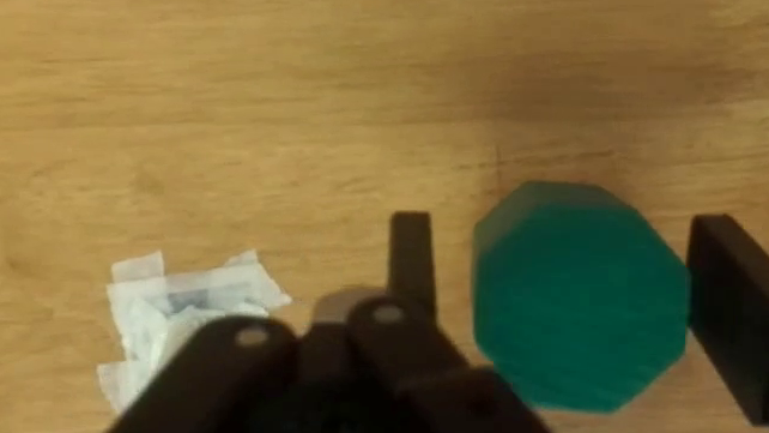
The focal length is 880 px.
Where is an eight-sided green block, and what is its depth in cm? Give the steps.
Location: (581, 280)
Endpoints: (473, 292), (688, 302)
Size in pixels = √((688 − 473)² + (302 − 292)²) = 215 px
Physical size ≈ 3.7 cm
Depth = focal length × physical size / size in pixels = 880 × 3.7 / 215 = 15.1 cm
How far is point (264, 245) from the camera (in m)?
0.21
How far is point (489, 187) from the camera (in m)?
0.20
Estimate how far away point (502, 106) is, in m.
0.20
